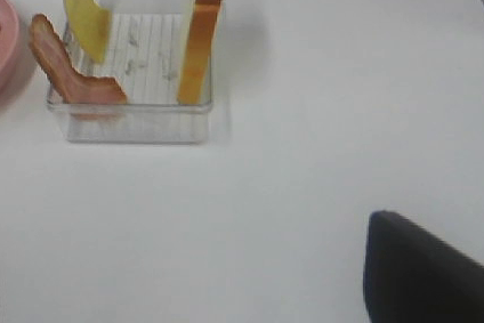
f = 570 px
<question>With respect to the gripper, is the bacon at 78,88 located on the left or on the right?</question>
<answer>left</answer>
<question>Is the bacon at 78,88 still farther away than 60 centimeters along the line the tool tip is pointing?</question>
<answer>no</answer>
